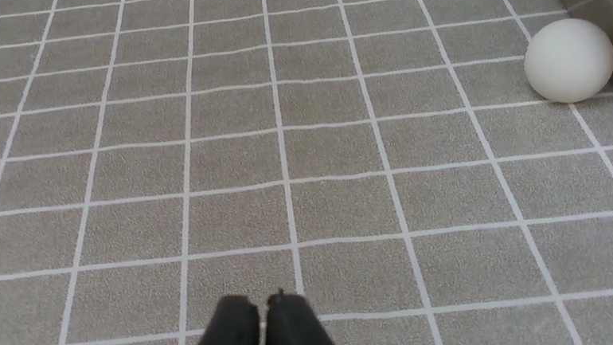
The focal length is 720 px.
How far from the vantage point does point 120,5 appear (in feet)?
1.54

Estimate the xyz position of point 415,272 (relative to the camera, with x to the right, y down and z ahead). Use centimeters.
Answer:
(4.4, 4.1, 29.5)

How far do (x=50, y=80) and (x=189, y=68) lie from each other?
8.2 cm

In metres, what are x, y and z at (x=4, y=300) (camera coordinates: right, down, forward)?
(-0.127, 0.054, 0.294)

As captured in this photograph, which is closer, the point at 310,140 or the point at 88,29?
the point at 310,140

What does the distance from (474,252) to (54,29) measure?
11.88 inches

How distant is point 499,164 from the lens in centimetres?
33.8

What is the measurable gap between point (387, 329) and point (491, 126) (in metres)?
0.13

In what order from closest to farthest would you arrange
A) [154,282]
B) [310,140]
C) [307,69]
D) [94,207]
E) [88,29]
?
[154,282], [94,207], [310,140], [307,69], [88,29]

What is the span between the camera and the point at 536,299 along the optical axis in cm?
28.4

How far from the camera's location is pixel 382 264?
0.30 metres

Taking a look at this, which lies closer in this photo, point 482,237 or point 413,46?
point 482,237

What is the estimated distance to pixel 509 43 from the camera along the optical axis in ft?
1.34

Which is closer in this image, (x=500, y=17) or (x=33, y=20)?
(x=500, y=17)

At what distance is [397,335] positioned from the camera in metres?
0.27

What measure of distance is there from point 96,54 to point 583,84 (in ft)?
0.89

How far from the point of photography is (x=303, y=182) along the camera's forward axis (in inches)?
13.25

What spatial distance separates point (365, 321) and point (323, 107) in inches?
5.27

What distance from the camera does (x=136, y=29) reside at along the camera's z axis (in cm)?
44.6

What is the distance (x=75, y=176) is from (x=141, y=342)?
10.9cm

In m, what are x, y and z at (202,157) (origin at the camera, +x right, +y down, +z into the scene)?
(-0.051, -0.008, 0.353)

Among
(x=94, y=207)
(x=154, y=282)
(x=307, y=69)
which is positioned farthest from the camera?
(x=307, y=69)

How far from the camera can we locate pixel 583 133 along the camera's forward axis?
35.0cm
